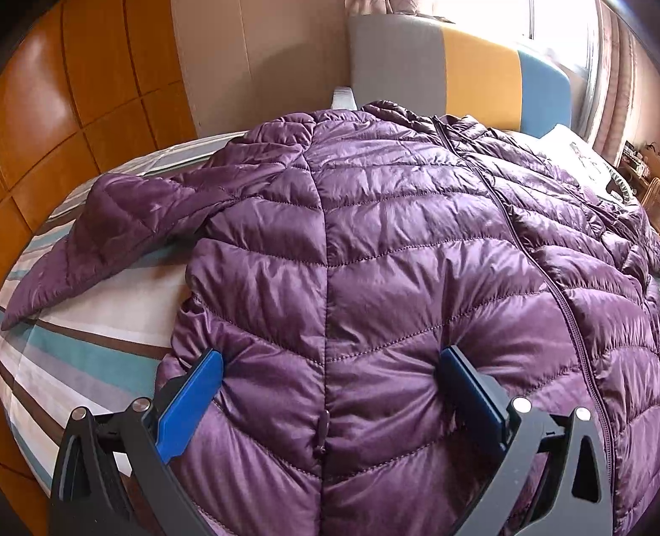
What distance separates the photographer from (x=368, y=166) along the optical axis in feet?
0.605

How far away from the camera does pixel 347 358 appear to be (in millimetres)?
103

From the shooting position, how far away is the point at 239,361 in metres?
0.104

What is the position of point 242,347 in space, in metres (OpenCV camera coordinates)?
(-0.039, 0.036, 0.108)

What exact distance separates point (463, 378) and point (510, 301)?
5.6 cm

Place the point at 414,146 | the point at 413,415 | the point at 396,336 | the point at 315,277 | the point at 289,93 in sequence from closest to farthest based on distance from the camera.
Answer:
1. the point at 413,415
2. the point at 396,336
3. the point at 315,277
4. the point at 414,146
5. the point at 289,93

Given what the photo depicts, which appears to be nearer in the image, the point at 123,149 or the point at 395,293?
the point at 395,293

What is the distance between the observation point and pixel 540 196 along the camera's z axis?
0.629 feet

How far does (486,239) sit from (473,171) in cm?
10.3

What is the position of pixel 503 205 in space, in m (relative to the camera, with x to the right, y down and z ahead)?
(0.143, -0.053, 0.177)

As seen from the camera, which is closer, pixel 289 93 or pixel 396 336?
pixel 396 336

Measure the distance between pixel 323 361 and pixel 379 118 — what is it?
0.286m

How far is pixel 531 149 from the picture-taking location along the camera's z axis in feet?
0.893

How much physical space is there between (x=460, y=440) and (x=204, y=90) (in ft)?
5.701

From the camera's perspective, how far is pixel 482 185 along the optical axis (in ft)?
0.611

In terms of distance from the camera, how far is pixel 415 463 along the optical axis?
75 millimetres

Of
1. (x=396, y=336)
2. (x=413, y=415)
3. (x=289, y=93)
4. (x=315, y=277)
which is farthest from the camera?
(x=289, y=93)

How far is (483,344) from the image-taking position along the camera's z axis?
10.1 cm

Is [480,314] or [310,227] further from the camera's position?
[310,227]

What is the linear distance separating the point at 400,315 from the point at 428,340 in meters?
0.017

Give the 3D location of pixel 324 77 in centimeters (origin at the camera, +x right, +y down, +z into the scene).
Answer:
(-2.7, -97.5, 106.7)

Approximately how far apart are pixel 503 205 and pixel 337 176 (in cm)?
13.9

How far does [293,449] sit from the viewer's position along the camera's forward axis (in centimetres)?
8.1
